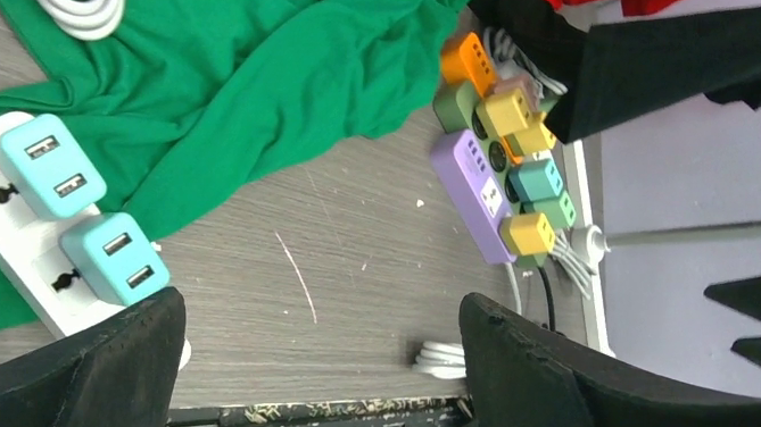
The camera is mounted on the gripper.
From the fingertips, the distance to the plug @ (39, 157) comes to 13.4 cm.
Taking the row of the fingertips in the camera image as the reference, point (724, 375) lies below it.
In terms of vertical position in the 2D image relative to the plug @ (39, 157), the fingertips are further down.
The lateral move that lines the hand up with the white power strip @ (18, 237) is 14.3 cm left.
